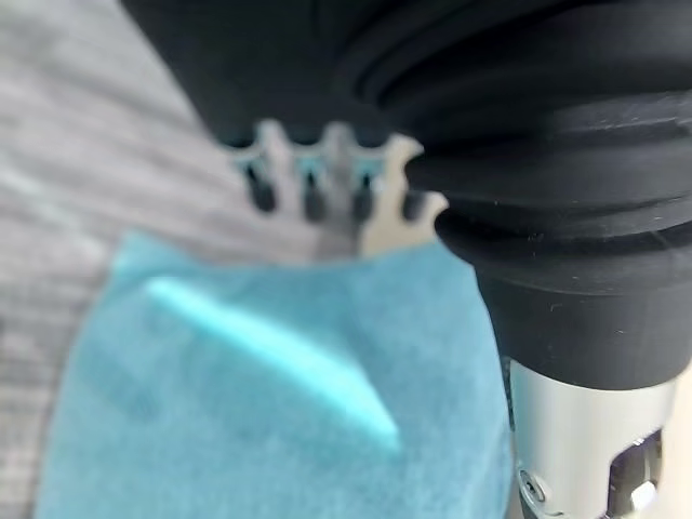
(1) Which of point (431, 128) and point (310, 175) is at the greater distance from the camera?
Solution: point (310, 175)
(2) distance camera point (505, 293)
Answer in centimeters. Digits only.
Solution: 8.1
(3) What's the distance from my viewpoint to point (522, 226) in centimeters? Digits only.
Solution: 6.6
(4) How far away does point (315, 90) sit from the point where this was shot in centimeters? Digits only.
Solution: 8.3
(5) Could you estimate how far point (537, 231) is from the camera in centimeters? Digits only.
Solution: 6.5
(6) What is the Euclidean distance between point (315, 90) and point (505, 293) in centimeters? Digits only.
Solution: 6.8
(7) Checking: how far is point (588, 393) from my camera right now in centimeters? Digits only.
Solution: 8.0
